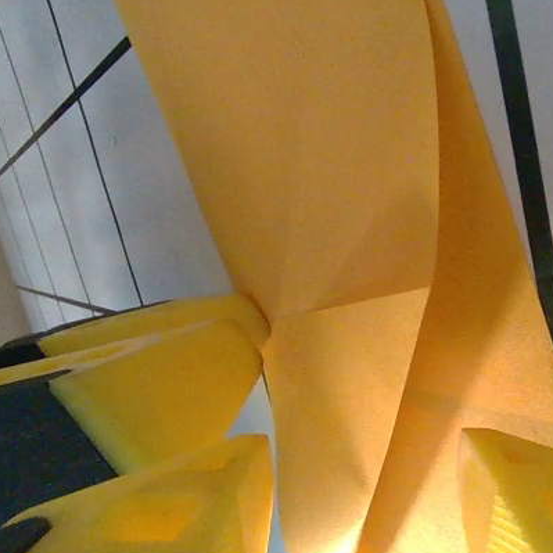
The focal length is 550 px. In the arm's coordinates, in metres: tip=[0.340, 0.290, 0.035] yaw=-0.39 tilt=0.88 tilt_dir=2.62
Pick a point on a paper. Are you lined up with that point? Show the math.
Paper: pixel (311, 155)
Where the gripper would land if it went straight down: (445, 409)
Gap right in the image ≈ -0.036 m
Gap up in the image ≈ 0.045 m
Image right, in the arm's axes = (cos(yaw), sin(yaw)) = (cos(-0.39), sin(-0.39)) = (0.925, -0.380)
Image up, in the arm's axes = (-sin(yaw), cos(yaw)) = (0.380, 0.925)
Move = gap right * image right + gap up * image up = -0.036 * (0.925, -0.380) + 0.045 * (0.380, 0.925) = (-0.016, 0.055) m
Target = tip + move = (0.340, 0.290) + (-0.016, 0.055) = (0.324, 0.345) m
Length of the move = sqrt((-0.016)^2 + 0.055^2) = 0.057 m
Lined up (within 0.02 m)? 0.057 >= 0.02, so no
